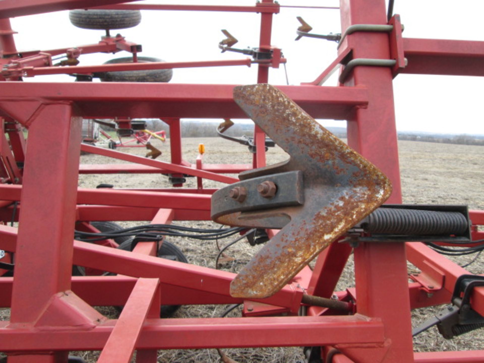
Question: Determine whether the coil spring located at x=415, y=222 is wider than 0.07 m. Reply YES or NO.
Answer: NO

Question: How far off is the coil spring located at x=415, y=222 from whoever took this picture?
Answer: Approximately 1.194 m.

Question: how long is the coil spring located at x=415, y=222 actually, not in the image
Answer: It's about 0.220 m long.

